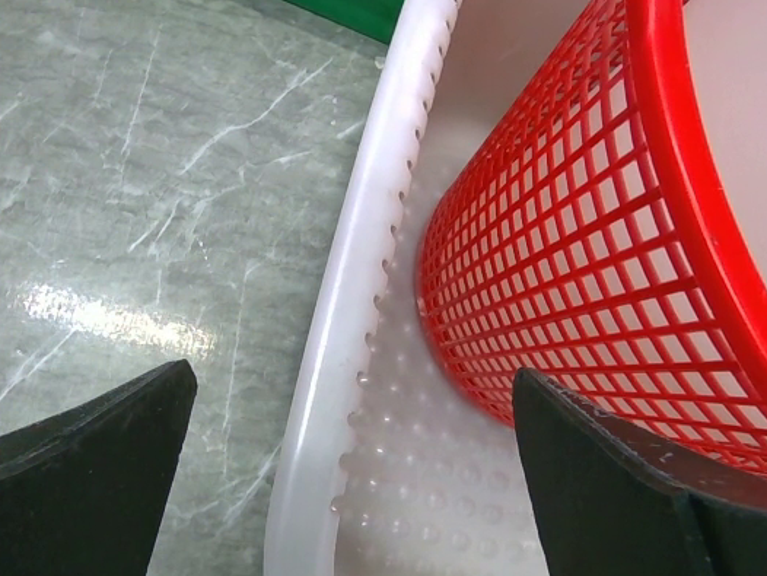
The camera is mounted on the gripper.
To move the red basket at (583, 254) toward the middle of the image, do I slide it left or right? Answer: left
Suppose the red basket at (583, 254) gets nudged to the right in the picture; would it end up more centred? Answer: no
